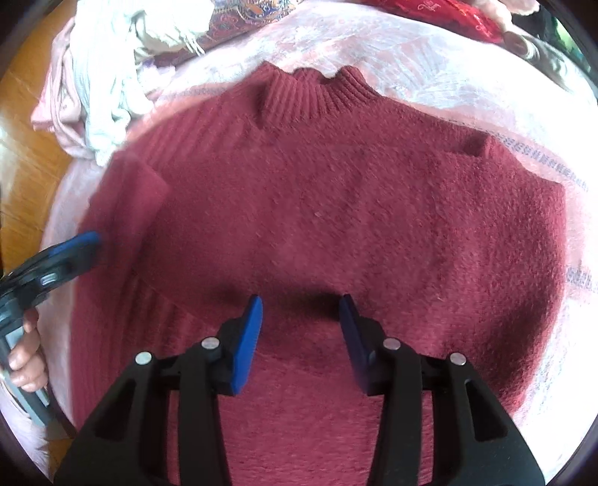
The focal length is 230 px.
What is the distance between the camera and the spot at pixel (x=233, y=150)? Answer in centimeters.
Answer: 17.7 centimeters.
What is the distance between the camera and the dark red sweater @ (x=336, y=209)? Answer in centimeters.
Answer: 13.6 centimeters.
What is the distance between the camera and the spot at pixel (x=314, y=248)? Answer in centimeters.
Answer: 13.8 centimeters.
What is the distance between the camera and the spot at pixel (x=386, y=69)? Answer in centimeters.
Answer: 18.2 centimeters.
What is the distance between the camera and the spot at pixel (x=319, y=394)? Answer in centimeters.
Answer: 11.5 centimeters.
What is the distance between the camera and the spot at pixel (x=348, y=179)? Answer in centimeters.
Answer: 13.8 centimeters.
